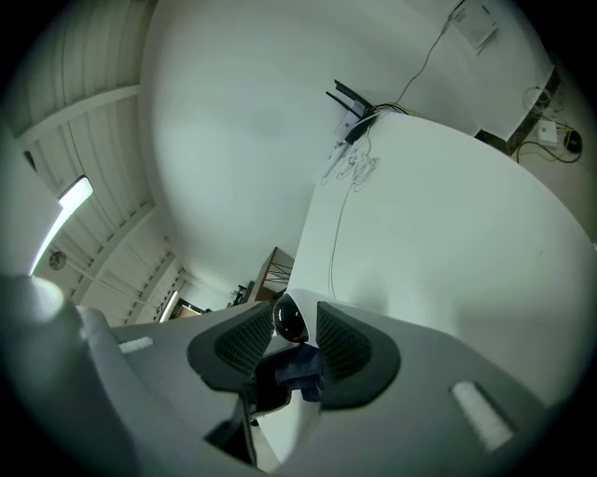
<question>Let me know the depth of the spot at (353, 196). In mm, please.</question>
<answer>359 millimeters.</answer>
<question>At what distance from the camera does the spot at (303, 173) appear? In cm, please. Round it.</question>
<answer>93 centimeters.</answer>
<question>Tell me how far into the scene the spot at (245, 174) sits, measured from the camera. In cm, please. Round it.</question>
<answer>101 centimeters.</answer>
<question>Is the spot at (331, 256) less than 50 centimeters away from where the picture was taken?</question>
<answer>Yep.</answer>
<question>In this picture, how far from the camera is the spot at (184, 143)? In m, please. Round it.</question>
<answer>0.86 meters.</answer>
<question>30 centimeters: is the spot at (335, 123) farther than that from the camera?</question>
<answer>Yep.</answer>
